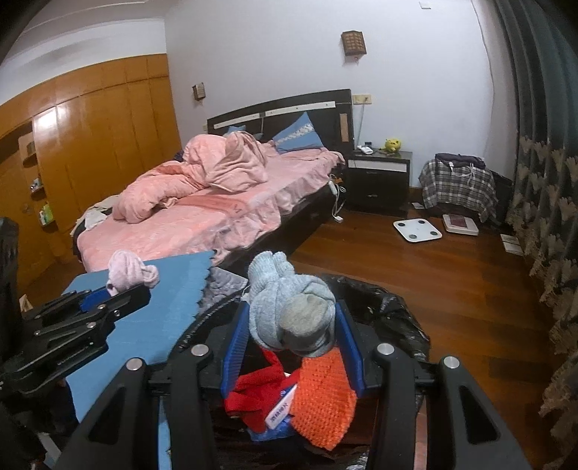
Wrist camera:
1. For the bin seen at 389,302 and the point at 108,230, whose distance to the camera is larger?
My answer is the point at 108,230.
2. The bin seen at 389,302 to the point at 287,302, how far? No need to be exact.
The distance is about 0.2m.
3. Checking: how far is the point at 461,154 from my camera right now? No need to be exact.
Close to 1.4m.
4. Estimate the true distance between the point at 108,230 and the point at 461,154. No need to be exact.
Around 2.6m.
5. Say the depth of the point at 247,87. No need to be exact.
The point at 247,87 sits about 2.2m away.
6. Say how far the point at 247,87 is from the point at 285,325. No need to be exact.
2.8m or so.
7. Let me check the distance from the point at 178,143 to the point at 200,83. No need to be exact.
About 1.1m, straight-line.
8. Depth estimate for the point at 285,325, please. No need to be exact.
It's roughly 0.1m from the lens.
